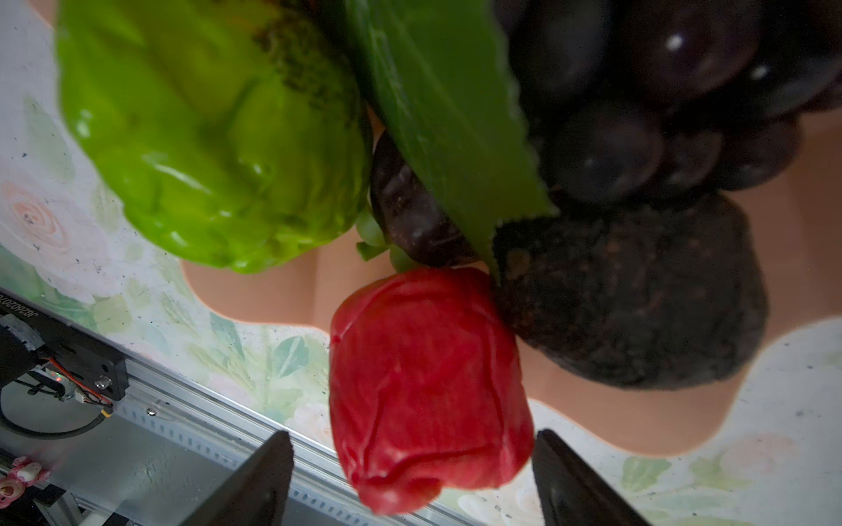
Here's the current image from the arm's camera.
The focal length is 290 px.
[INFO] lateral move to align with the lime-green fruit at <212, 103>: 3.3 cm left
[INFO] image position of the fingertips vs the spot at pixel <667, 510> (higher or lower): higher
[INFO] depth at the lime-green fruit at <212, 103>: 5.0 cm
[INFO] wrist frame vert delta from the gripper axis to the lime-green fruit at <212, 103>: 9.0 cm up
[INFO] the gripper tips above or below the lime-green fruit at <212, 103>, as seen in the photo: below
